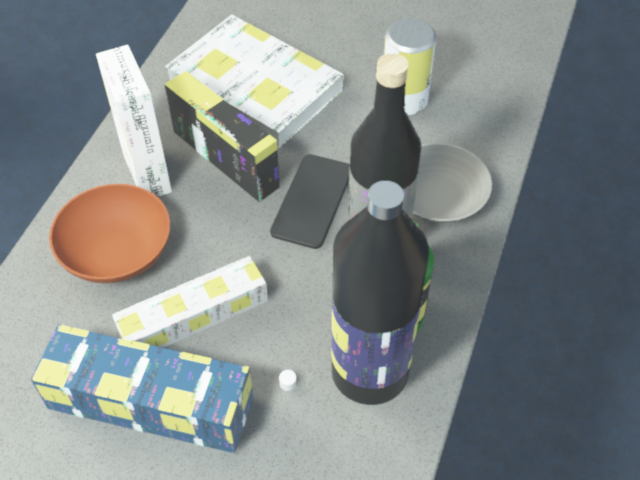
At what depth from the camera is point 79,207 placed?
3.591ft

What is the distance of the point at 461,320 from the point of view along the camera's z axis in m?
1.03

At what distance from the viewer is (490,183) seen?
3.644 ft

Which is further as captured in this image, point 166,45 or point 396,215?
point 166,45

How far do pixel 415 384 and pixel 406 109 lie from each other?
0.41 metres

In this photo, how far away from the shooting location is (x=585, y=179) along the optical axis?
2072mm

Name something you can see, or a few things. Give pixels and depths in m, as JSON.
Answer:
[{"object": "can", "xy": [419, 58], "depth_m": 1.139}, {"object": "cap", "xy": [287, 380], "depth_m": 0.967}]

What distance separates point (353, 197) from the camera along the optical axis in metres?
0.99

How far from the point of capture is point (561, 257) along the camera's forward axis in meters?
1.94

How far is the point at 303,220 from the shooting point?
1.11 m

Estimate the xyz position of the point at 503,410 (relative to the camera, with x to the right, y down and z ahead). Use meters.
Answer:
(0.360, 0.334, 1.722)

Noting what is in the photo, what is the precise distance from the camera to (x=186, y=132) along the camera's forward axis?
117.6 centimetres

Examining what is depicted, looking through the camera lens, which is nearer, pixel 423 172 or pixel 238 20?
pixel 423 172

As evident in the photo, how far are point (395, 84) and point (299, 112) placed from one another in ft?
1.15

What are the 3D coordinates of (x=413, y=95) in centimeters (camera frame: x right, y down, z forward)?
(12.7, -19.6, 119.2)

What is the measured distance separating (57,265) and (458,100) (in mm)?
590

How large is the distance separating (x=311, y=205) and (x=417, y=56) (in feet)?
0.78

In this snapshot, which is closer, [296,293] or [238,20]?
[296,293]
